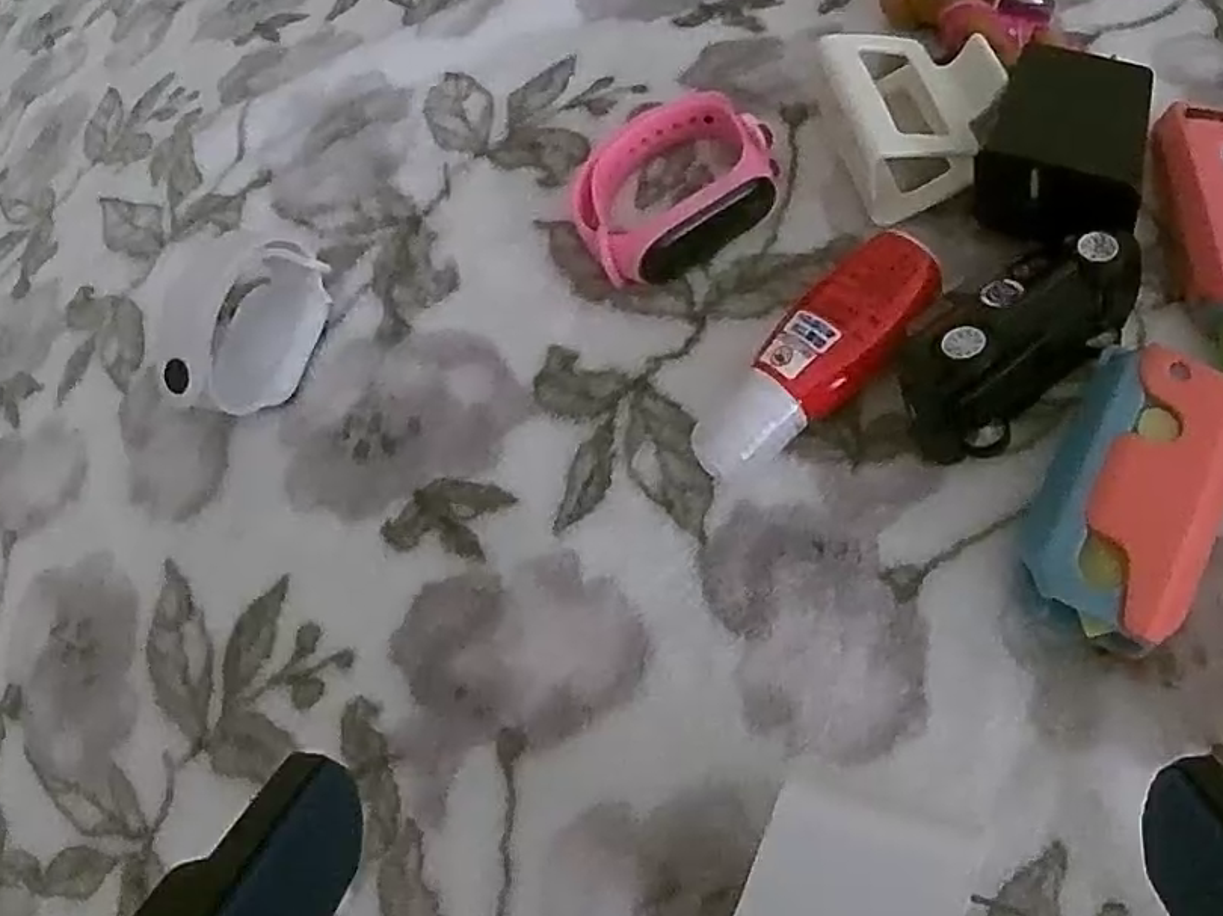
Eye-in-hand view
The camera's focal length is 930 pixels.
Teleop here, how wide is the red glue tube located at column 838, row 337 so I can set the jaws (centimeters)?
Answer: roughly 2.5 centimeters
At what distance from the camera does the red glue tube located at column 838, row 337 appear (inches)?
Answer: Its depth is about 8.5 inches.
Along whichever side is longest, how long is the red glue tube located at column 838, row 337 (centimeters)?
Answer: Maybe 7.6 centimeters.
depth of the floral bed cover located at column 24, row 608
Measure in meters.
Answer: Around 0.236 meters.
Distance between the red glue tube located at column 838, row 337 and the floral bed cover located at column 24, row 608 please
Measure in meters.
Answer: 0.269 meters or so.
